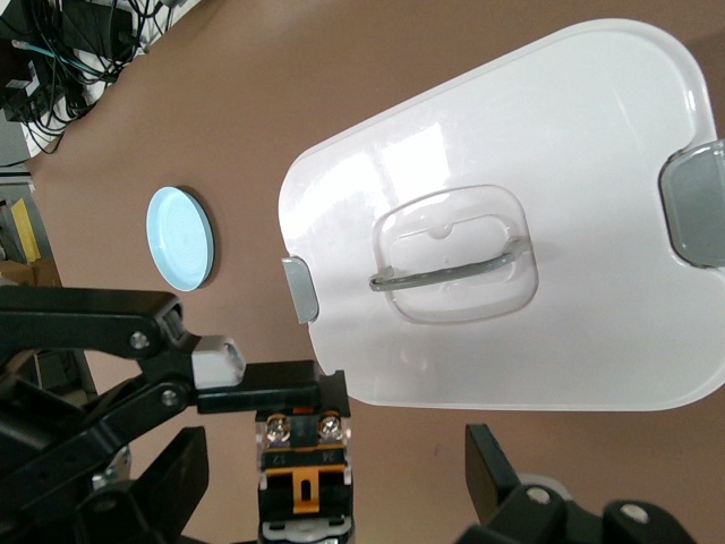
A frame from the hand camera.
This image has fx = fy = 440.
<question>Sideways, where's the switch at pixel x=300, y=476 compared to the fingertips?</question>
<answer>left: 1.1 cm</answer>
